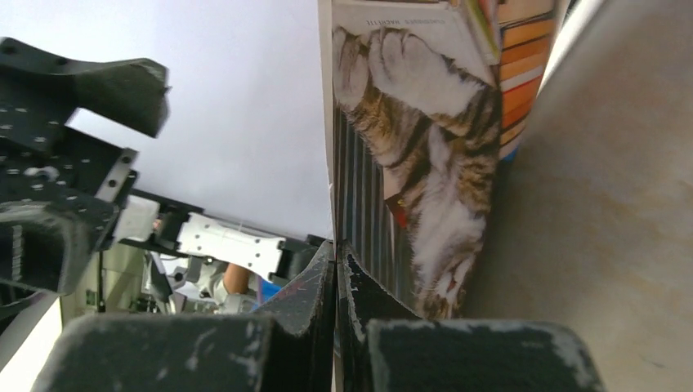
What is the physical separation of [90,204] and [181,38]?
488 millimetres

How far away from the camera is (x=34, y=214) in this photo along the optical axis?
0.155 metres

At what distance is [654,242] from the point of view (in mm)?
198

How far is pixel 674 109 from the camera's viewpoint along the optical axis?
0.678 feet

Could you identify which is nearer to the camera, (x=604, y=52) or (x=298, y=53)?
(x=604, y=52)

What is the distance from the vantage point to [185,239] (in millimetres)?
559

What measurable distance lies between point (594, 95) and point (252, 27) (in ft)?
1.720

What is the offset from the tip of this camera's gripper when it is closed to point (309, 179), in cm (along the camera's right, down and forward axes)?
(-8.0, -6.3, 64.0)

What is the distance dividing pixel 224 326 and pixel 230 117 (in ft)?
2.341

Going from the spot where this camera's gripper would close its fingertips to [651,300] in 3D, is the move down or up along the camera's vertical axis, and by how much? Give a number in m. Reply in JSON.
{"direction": "down", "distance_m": 0.035}

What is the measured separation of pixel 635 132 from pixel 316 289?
0.245 m

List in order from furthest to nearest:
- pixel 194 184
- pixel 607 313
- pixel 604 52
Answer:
pixel 194 184 > pixel 604 52 > pixel 607 313

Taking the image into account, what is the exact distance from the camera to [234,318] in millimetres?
34

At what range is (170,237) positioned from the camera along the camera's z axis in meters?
0.566

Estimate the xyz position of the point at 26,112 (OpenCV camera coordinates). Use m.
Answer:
(-0.204, -0.055, 0.222)

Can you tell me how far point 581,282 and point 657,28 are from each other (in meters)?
0.176

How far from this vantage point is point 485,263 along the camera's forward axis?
1.076 ft

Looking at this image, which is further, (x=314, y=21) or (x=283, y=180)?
(x=283, y=180)

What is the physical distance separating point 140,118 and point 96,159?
0.045m

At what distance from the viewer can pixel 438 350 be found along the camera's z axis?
1.24 inches

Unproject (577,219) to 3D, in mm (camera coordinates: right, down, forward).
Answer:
(164, 15, 249)

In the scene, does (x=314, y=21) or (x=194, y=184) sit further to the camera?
(x=194, y=184)

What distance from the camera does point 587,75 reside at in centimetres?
27.3

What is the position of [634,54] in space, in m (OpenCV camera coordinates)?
(0.199, -0.100, 0.241)

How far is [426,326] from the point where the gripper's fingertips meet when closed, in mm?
117

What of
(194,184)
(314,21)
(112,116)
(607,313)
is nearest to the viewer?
(607,313)

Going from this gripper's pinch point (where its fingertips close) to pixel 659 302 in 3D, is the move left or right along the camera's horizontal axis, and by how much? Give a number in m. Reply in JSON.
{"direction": "right", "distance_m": 0.172}
